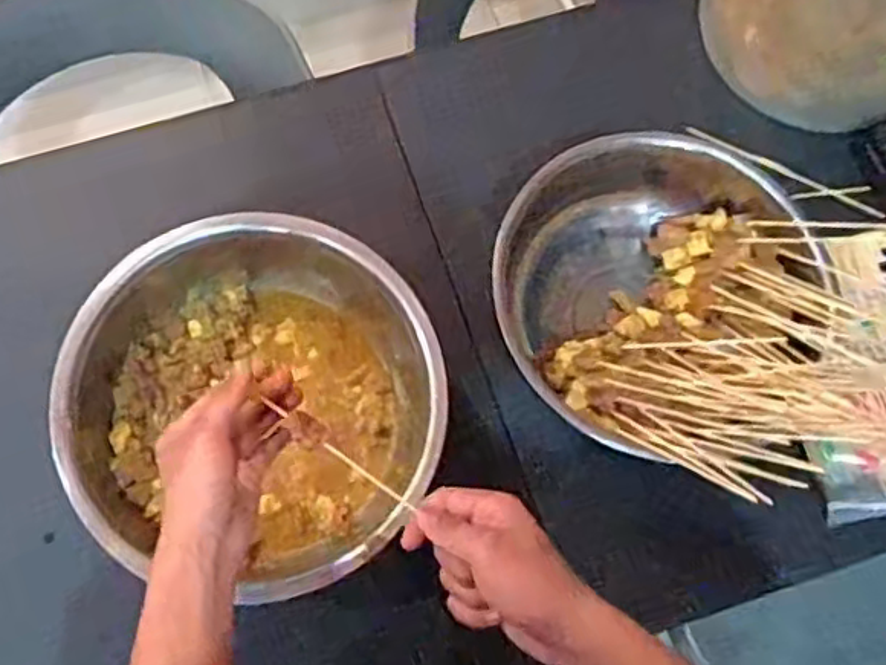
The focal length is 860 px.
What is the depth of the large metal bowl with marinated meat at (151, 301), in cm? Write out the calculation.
Edge pixels: (49, 407), (449, 407)
True size ≈ 33.1 cm
Size in the image = 449 − 49 = 400 px
Depth = focal length × true size / size in the image = 860 × 33.1 / 400 = 71.2 cm
